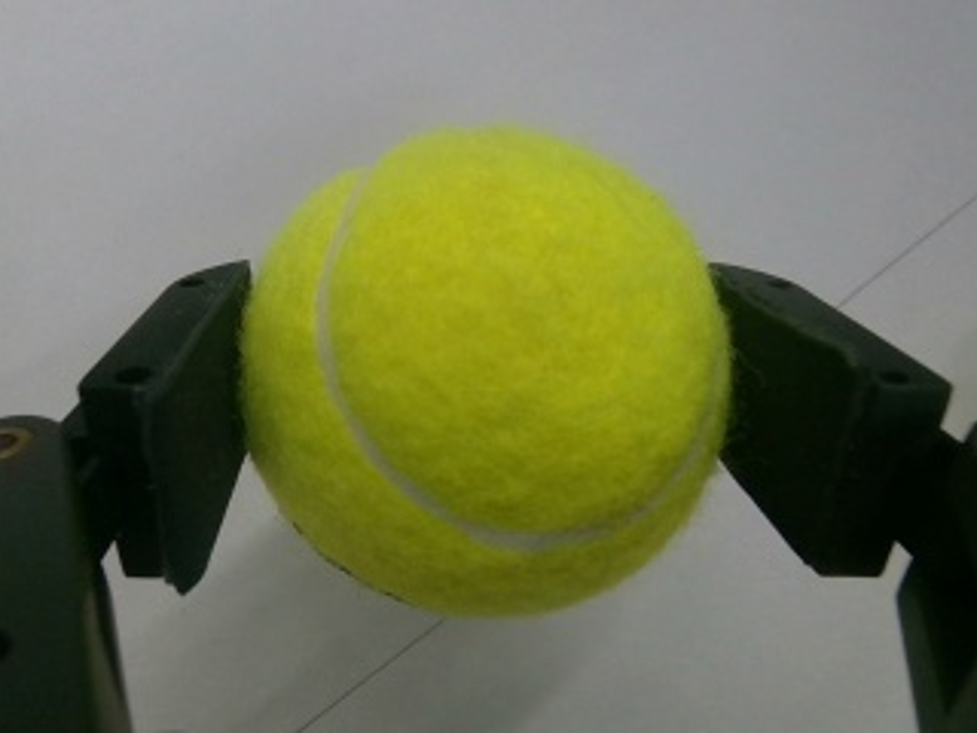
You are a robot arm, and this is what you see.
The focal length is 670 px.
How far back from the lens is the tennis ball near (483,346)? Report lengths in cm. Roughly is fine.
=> It's roughly 8 cm from the lens.
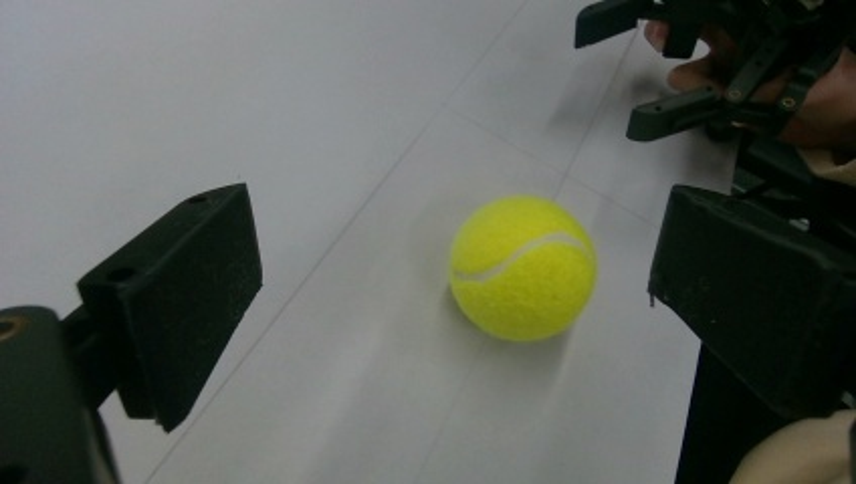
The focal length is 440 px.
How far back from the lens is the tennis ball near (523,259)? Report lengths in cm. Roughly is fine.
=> It's roughly 18 cm from the lens.
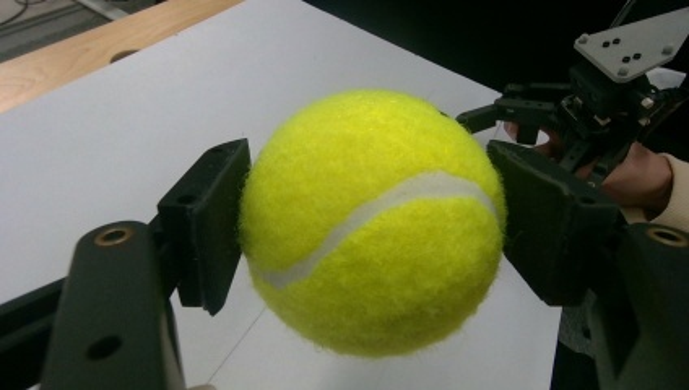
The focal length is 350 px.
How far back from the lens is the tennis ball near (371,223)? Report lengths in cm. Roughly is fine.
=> It's roughly 7 cm from the lens.
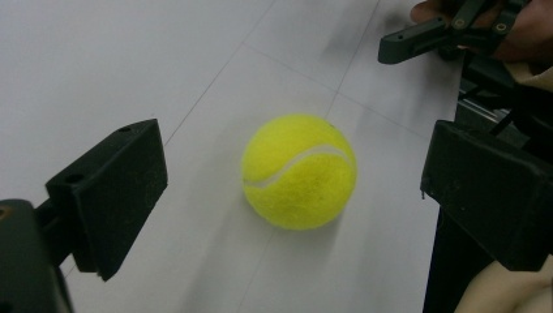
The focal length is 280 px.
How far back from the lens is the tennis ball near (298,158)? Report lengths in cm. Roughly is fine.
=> It's roughly 14 cm from the lens.
